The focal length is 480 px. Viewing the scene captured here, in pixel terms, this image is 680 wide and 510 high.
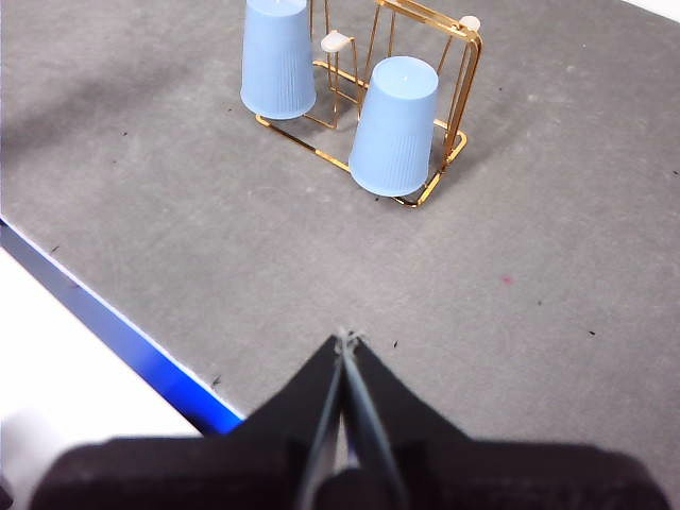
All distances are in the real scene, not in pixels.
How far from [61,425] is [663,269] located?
57.7 cm

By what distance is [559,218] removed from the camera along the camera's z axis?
51.4 cm

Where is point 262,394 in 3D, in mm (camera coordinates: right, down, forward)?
(-74, 122, 414)

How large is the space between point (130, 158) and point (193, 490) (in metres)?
0.54

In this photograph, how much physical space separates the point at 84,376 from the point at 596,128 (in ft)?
1.99

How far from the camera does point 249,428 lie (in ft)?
0.27

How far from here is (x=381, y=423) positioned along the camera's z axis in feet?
0.28

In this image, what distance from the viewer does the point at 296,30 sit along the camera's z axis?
43.9cm

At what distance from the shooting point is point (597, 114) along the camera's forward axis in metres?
0.59

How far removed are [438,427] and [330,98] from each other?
1.817 ft

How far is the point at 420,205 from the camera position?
51.6 cm

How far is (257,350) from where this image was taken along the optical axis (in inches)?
17.05

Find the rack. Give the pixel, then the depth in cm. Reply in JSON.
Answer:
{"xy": [464, 86], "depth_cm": 44.0}

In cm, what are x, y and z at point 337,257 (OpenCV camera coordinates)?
(-1.1, 0.4, 48.2)

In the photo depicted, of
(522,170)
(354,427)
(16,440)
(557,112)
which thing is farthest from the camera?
(557,112)

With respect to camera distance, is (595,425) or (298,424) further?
(595,425)

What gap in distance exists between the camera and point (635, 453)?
40.2cm

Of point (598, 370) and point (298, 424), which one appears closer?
point (298, 424)
